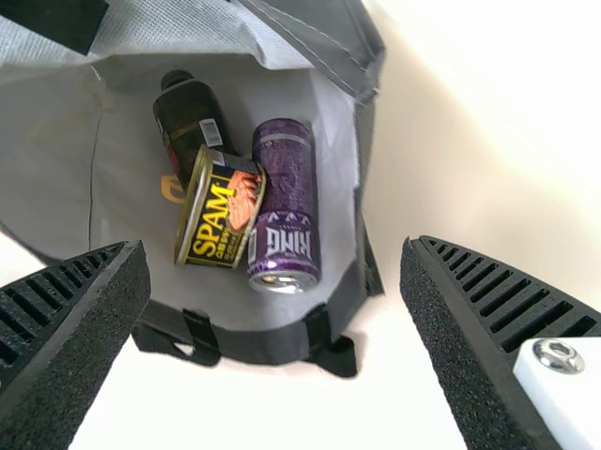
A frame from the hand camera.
### Depth of the purple can from the viewer? Give it in millimeters. Tell me briefly.
Roughly 283 mm from the viewpoint.

### Compared to 80 mm, is the SPAM tin wider?
Nope

### length the SPAM tin please
Give it in millimeters. Answer in a sentence.
I'd put the SPAM tin at 93 mm.

